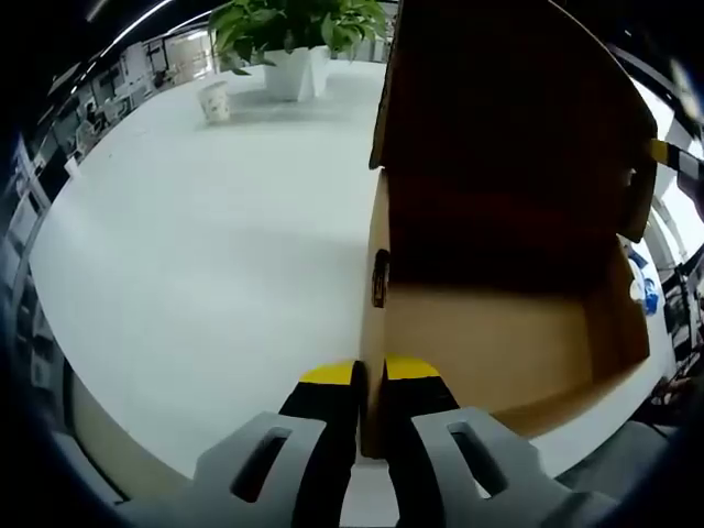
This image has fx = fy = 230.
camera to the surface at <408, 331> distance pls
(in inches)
6.7
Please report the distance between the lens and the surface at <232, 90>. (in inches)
19.6
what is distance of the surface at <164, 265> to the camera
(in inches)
7.3
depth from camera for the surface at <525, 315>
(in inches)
7.1
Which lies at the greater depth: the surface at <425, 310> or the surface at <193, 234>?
surface at <193, 234>
